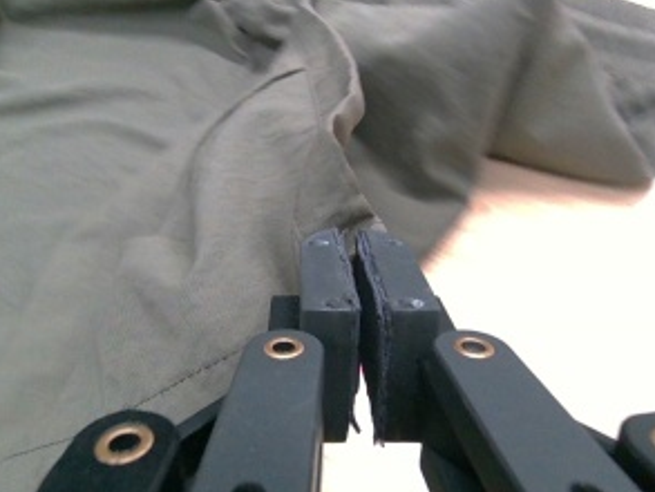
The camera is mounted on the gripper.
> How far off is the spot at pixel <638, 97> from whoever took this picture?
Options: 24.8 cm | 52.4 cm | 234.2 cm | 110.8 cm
24.8 cm
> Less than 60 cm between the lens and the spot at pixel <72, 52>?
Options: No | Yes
Yes
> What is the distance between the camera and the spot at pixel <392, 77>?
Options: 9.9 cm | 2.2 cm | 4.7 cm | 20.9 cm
20.9 cm
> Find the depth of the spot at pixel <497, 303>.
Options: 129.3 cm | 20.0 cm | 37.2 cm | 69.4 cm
20.0 cm
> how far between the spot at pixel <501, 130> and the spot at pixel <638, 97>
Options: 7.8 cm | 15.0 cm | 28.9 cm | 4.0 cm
7.8 cm
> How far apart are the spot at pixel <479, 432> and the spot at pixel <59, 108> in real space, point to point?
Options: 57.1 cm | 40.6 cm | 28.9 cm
28.9 cm
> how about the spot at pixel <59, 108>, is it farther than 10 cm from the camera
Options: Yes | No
Yes
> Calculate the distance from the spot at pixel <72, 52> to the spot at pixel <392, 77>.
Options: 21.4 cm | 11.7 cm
21.4 cm
